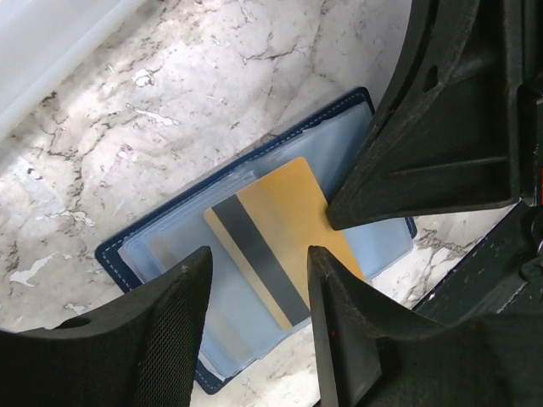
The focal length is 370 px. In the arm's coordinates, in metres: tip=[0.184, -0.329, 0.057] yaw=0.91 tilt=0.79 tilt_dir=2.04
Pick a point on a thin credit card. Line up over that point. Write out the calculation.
Thin credit card: pixel (267, 222)
Where the gripper would land: (236, 236)
Offset right in the image ≈ 0.014 m
Offset up in the image ≈ 0.006 m
Image right, in the arm's axes = (cos(yaw), sin(yaw)) = (cos(0.91), sin(0.91)) = (0.614, 0.790)
Image up, in the arm's axes = (-sin(yaw), cos(yaw)) = (-0.790, 0.614)
Move = offset right × image right + offset up × image up = 0.014 × (0.614, 0.790) + 0.006 × (-0.790, 0.614) = (0.004, 0.015) m
Goal = tip + move = (0.184, -0.329) + (0.004, 0.015) = (0.188, -0.314) m
Distance to move = √(0.004² + 0.015²) = 0.016 m
Lined up before the move (within 0.02 m)? 0.016 < 0.02, so yes
